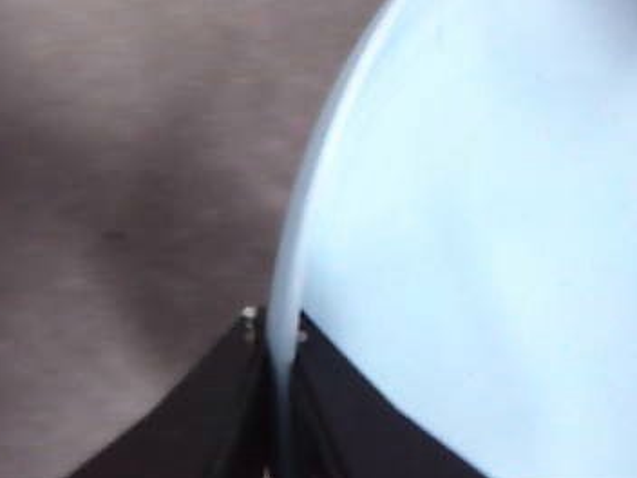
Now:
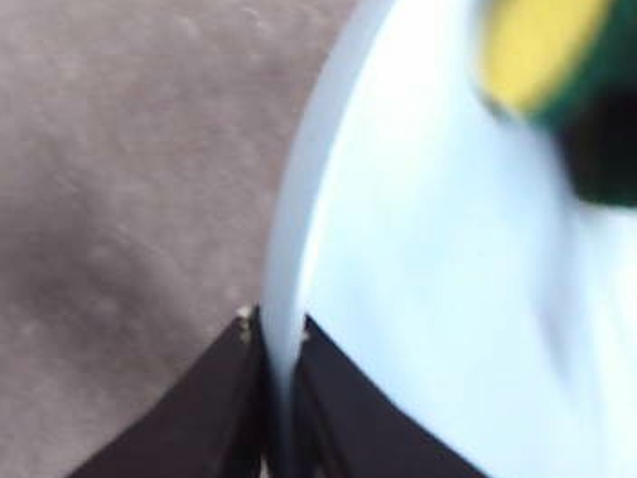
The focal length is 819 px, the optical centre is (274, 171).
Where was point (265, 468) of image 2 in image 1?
on the gripper
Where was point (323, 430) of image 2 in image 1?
on the gripper
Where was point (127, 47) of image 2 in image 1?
out of view
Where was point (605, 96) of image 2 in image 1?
moved
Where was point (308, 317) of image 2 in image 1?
moved
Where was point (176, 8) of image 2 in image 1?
out of view
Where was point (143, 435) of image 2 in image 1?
on the gripper
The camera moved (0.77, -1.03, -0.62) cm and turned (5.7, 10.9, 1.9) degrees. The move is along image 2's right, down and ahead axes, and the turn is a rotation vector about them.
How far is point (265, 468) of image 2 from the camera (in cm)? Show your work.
In image 1: it moves with the camera, so can't triangulate
Depth by eye ≈ 12.0 cm
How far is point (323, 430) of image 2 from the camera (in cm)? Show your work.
In image 1: it moves with the camera, so can't triangulate
Depth by eye ≈ 9.2 cm
